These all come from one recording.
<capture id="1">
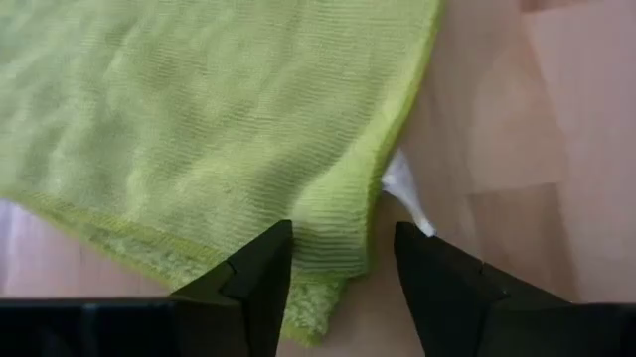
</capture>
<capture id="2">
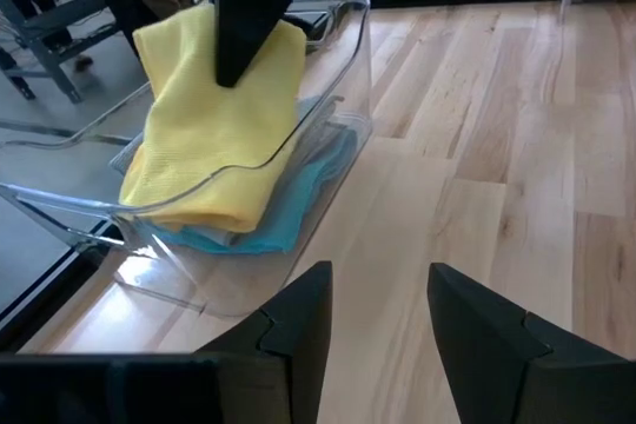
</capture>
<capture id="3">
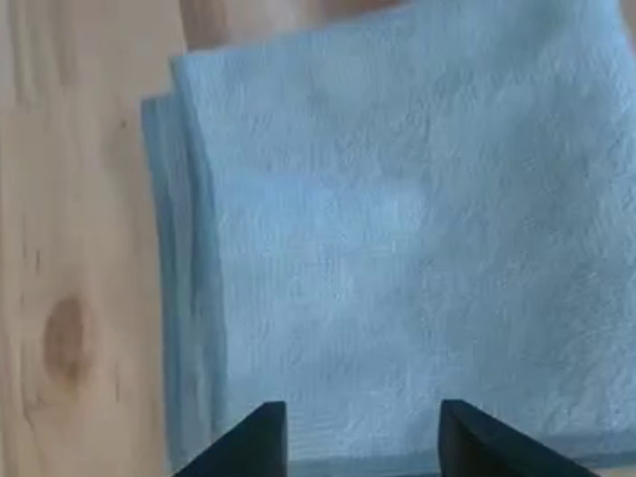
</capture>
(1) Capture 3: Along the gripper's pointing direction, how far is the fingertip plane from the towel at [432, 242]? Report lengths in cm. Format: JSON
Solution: {"result_cm": 8.5}
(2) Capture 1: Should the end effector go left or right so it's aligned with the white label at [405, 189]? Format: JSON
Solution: {"result": "right"}
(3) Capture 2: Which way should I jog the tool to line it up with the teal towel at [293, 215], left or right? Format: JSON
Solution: {"result": "left"}
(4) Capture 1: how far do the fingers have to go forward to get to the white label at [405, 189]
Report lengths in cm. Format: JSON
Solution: {"result_cm": 0.7}
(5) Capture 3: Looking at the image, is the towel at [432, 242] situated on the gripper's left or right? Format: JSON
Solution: {"result": "right"}
